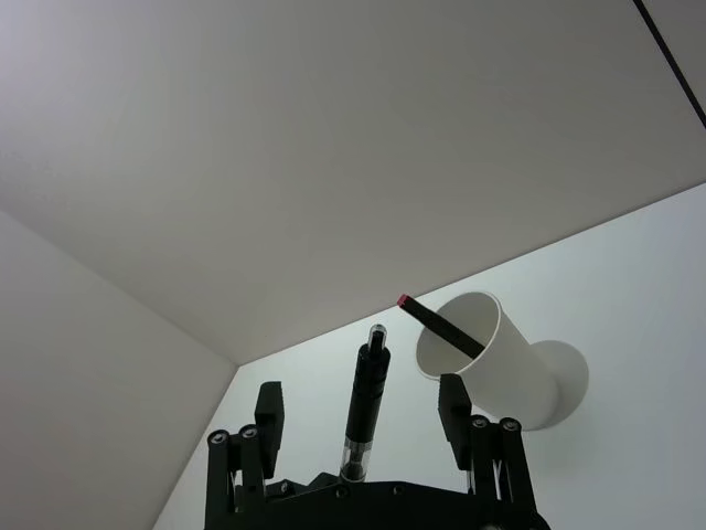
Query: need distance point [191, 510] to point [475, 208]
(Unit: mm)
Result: 674
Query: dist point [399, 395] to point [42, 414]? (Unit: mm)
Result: 591
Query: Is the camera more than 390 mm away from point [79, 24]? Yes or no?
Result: Yes.
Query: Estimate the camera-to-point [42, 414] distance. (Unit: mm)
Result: 704
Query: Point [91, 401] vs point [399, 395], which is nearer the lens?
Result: point [399, 395]
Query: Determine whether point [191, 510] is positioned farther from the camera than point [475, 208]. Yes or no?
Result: Yes.
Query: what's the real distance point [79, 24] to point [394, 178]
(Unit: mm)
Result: 402
